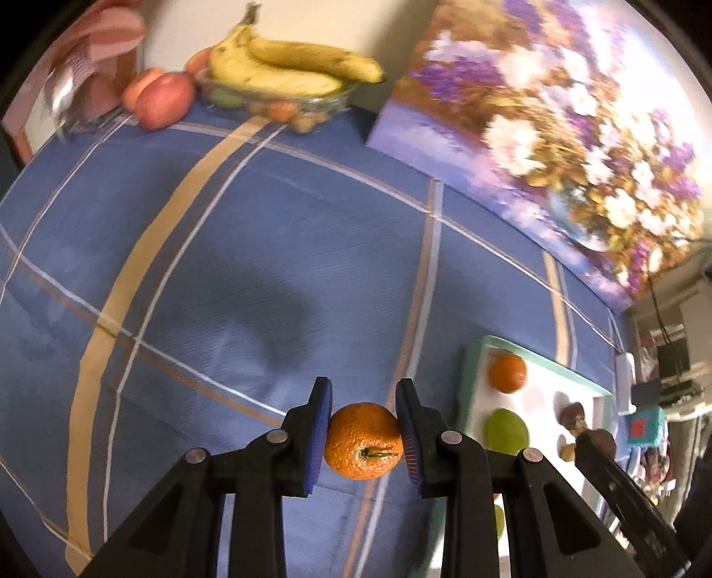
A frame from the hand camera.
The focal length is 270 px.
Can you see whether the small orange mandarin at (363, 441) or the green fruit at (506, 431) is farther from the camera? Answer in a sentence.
Between the small orange mandarin at (363, 441) and the green fruit at (506, 431), the greater distance from the camera belongs to the green fruit.

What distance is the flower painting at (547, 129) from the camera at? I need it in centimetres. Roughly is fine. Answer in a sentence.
The flower painting at (547, 129) is at a depth of 21 centimetres.

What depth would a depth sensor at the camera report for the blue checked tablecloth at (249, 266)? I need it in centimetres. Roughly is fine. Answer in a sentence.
The distance from the camera to the blue checked tablecloth at (249, 266) is 19 centimetres.

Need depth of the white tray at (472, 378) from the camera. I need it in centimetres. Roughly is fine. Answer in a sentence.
The white tray at (472, 378) lies at roughly 20 centimetres from the camera.

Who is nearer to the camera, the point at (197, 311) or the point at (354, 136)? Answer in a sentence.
Comparing how far the point at (197, 311) and the point at (354, 136) are from the camera, the nearer is the point at (197, 311).

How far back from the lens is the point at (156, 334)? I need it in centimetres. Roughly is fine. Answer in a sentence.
The point at (156, 334) has a depth from the camera of 15 centimetres.

